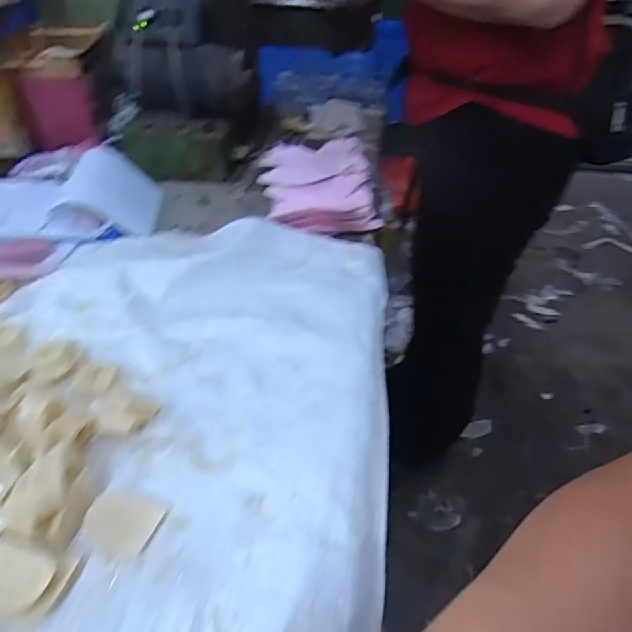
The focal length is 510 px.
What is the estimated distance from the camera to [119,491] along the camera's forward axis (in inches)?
14.61

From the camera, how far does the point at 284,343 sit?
494mm

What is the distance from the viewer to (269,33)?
820mm

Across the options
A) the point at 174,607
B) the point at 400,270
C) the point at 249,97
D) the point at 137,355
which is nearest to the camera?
the point at 174,607

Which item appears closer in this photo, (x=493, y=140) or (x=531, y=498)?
(x=493, y=140)

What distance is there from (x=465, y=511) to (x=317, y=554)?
2.853ft

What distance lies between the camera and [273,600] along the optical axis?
32.3 cm

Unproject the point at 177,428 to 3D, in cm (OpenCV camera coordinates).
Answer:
(-11.4, 9.2, 41.9)

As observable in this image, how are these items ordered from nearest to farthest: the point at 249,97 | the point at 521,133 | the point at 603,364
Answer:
the point at 521,133 → the point at 249,97 → the point at 603,364

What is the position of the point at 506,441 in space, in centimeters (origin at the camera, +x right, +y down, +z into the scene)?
(46.9, 30.9, 126.9)

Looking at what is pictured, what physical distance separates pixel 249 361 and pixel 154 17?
0.478 meters

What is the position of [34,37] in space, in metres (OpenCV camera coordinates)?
(-0.482, -0.477, 0.876)

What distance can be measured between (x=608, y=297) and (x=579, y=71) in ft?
4.534

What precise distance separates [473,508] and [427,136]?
0.798 meters

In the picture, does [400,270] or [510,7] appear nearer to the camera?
[510,7]

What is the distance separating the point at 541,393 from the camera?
139.5cm

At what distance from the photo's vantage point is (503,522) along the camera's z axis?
1097 mm

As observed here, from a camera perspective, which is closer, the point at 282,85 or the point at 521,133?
the point at 521,133

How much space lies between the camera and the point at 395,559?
1023 mm

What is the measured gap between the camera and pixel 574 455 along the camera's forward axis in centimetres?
124.4

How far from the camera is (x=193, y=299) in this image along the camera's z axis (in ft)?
1.702

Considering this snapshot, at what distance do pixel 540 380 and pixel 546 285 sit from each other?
0.487 metres

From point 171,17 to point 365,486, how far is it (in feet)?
2.013
